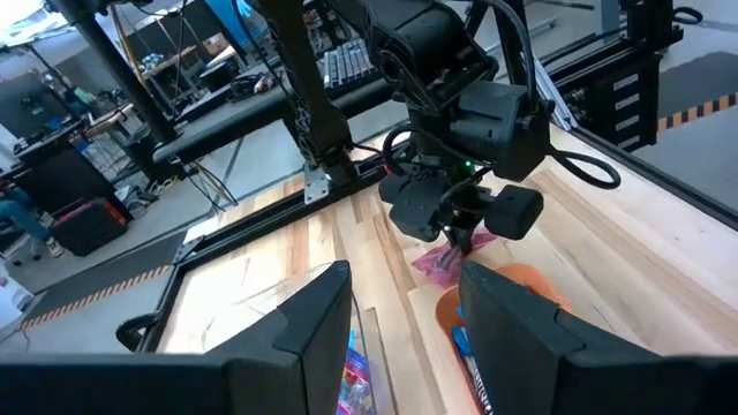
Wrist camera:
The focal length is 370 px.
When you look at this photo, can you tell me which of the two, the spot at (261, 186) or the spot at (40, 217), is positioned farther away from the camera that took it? The spot at (40, 217).
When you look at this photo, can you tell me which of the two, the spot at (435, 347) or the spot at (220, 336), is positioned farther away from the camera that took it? The spot at (220, 336).
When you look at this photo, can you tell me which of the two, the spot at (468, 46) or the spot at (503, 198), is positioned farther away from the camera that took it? The spot at (503, 198).
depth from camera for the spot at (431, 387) 35.6 centimeters.
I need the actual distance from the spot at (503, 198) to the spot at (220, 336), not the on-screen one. 43.0 centimeters.
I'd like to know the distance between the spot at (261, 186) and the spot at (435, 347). 291.8 centimeters.
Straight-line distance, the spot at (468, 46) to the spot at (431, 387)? 31.6 centimeters.
